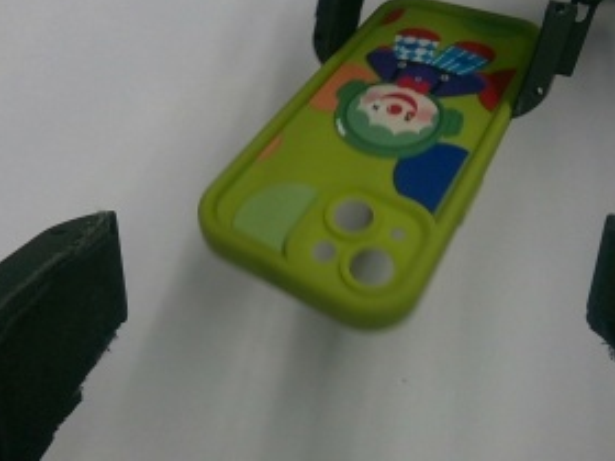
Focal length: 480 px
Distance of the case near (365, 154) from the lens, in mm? Somewhere near 169 millimeters.
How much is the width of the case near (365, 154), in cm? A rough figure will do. Looks like 8 centimeters.
